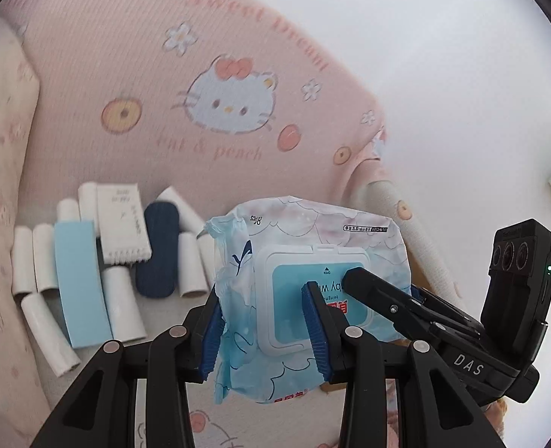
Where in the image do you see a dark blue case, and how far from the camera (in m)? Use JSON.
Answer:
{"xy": [159, 255], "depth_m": 0.298}

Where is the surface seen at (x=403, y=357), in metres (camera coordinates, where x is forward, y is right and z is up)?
(0.065, 0.047, -0.048)

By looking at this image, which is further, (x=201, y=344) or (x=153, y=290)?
(x=153, y=290)

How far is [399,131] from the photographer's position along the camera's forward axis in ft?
2.12

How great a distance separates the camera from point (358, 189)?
0.61 m

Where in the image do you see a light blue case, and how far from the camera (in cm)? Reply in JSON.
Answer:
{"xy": [80, 283], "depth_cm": 19.4}

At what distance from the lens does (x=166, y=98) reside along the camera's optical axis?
31.1cm

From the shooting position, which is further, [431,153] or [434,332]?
[431,153]

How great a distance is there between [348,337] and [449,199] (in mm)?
688

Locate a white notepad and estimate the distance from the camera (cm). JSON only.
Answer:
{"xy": [123, 223], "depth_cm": 28.3}

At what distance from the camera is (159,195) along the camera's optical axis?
0.36 metres

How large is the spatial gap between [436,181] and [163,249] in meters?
0.72

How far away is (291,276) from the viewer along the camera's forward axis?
0.12 metres

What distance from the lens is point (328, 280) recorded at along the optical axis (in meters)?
0.14

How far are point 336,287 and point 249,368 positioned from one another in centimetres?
7.1

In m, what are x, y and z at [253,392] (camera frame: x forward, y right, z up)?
(0.097, -0.011, -0.086)

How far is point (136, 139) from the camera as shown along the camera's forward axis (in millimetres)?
319

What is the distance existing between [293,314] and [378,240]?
0.306ft

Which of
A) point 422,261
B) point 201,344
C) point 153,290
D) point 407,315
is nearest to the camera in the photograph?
point 201,344

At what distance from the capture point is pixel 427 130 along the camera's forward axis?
1.902ft
